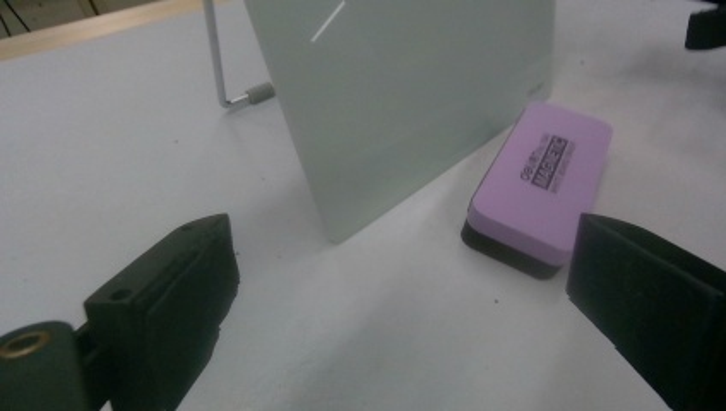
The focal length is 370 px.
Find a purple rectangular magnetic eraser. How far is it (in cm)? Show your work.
Location: (535, 192)
Endpoints: (492, 165), (589, 208)
Size in the image = √((589 − 492)² + (208 − 165)²) = 106 px
Physical size ≈ 4.9 cm
Distance from the camera = focal length × physical size ÷ size in the image = 370 × 4.9 ÷ 106 = 17.1 cm
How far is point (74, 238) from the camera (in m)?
0.194
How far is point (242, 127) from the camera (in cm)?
25.6
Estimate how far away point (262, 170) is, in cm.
22.9
